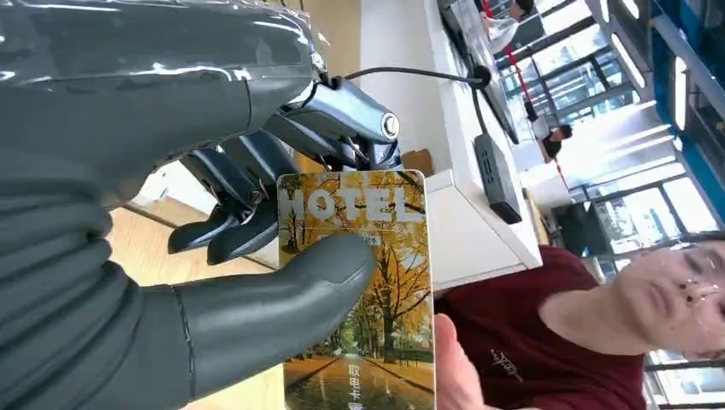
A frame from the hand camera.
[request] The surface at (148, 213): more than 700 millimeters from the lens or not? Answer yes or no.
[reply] no
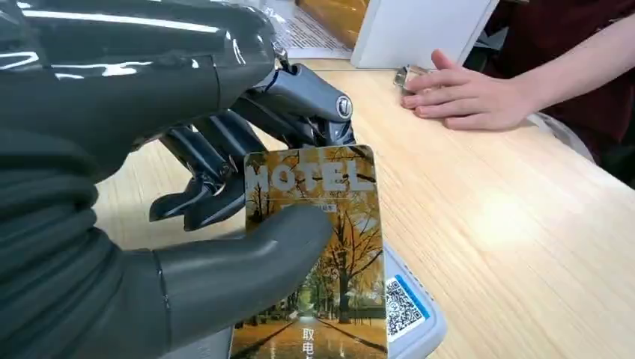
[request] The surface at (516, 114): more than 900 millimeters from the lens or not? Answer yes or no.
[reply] no
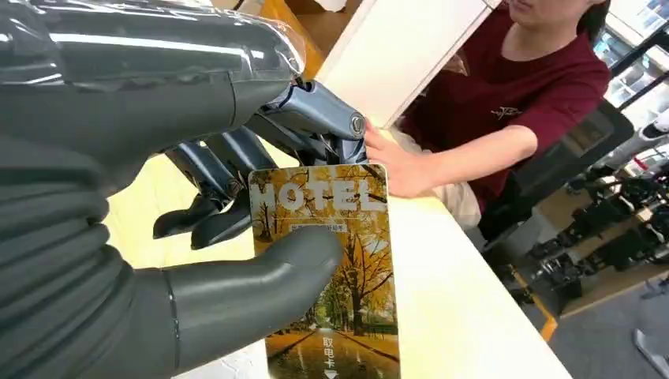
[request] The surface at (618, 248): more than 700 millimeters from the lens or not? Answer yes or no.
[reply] yes
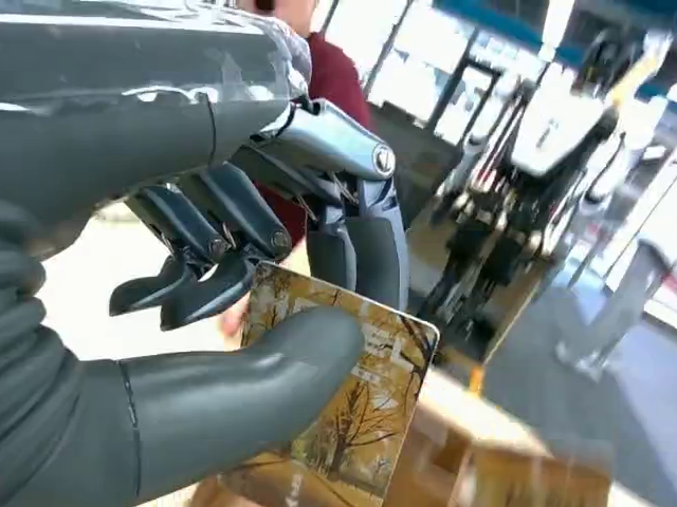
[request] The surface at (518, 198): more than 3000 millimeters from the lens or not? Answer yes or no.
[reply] no
